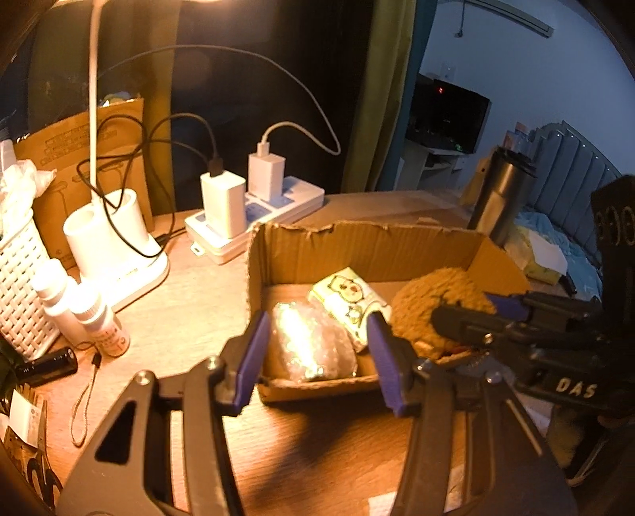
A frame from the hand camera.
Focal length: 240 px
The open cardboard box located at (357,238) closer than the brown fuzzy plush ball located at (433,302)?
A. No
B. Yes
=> A. No
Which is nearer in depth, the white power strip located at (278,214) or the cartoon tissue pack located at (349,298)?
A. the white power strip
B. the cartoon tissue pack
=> B. the cartoon tissue pack
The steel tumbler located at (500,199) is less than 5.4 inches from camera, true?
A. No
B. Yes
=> A. No
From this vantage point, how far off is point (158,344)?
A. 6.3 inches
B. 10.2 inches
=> A. 6.3 inches
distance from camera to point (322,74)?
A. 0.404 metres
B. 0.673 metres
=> B. 0.673 metres
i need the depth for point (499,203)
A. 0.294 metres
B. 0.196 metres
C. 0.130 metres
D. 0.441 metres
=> A. 0.294 metres
